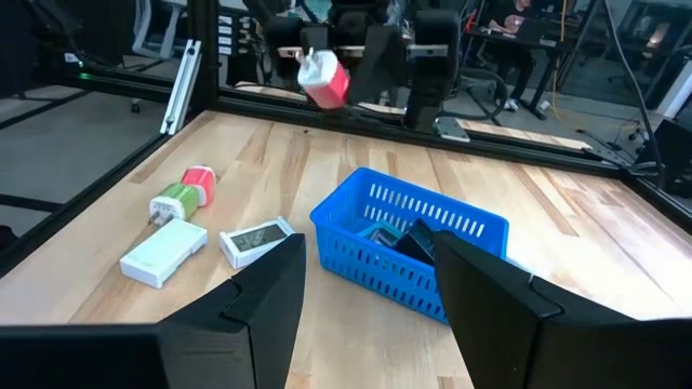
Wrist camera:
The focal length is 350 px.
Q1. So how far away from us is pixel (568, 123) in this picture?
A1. 367.3 cm.

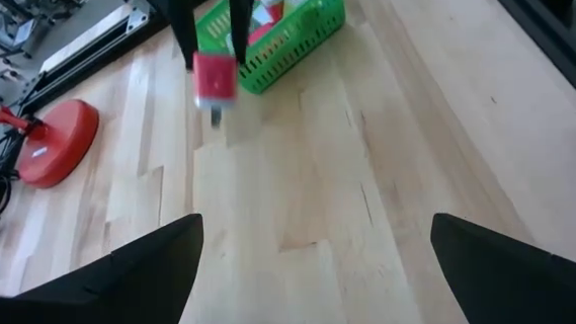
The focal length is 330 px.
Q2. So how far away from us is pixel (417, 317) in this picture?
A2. 19.6 cm.

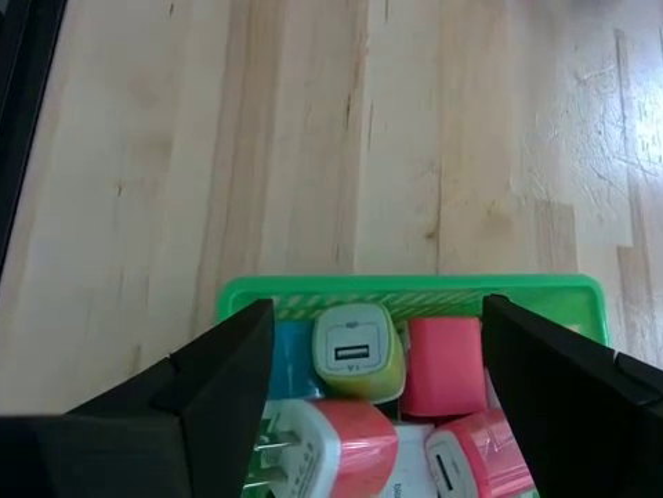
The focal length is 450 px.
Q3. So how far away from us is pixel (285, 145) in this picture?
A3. 22.0 cm.

